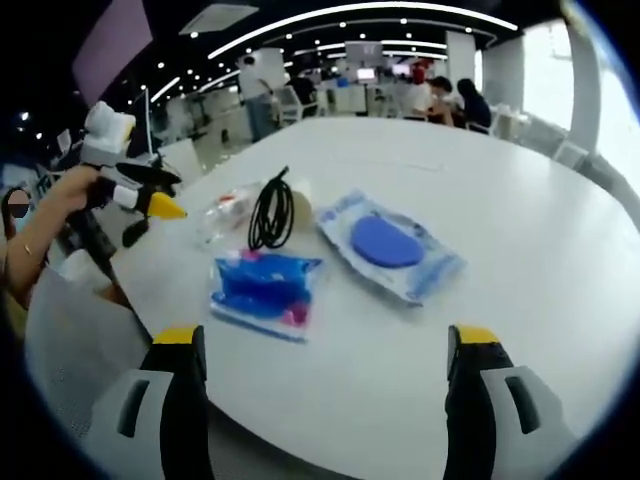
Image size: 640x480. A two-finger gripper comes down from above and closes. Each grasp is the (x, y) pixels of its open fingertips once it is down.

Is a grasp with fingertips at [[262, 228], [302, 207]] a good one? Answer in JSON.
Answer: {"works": true}

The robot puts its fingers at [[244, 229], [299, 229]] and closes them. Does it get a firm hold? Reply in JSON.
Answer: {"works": true}

